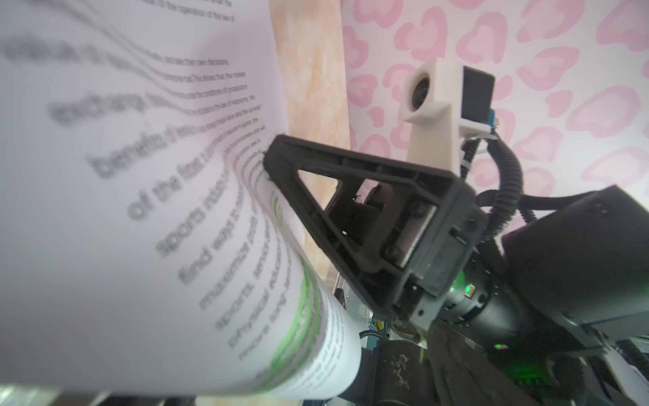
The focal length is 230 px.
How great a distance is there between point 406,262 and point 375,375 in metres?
0.261

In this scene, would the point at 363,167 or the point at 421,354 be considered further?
the point at 421,354

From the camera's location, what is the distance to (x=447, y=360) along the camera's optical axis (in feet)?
0.262

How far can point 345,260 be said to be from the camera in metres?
0.100

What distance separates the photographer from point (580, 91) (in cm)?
32.9

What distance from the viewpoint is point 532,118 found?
1.196 ft

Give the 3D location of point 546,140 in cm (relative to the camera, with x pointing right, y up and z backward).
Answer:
(38.1, 9.6, -37.6)

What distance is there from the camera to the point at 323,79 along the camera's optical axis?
0.261 meters

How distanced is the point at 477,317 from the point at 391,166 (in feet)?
0.381

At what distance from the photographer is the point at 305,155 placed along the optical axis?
0.098 meters

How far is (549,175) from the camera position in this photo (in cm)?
40.2

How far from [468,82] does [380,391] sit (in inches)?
11.83

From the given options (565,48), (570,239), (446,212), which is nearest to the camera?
(446,212)

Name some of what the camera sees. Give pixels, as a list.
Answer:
- green-marked sheet (298, 316)

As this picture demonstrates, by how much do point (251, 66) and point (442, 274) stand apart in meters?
0.150

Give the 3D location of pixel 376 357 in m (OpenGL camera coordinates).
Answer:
(0.079, -0.192, -0.300)

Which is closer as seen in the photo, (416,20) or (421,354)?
(421,354)

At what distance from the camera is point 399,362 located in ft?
0.916
